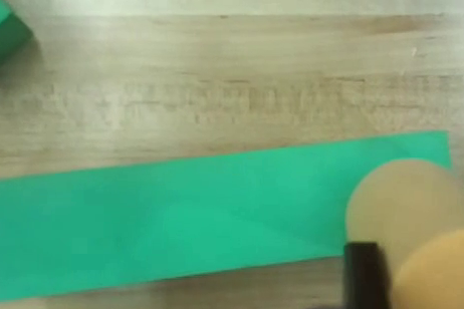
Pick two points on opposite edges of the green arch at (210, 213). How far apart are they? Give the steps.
True size ≈ 3.6 cm
Endpoints: (203, 157), (218, 272)
Apparent size = √((218 − 203)² + (272 − 157)²) = 116 px
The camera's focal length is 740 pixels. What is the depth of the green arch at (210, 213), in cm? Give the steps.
Depth = focal length × true size / apparent size = 740 × 3.6 / 116 = 23.0 cm
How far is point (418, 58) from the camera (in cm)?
31.7
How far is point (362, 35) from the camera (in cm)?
31.3
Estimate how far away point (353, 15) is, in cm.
31.1
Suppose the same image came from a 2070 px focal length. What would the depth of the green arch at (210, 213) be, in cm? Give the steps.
Depth = focal length × true size / apparent size = 2070 × 3.6 / 116 = 64.2 cm
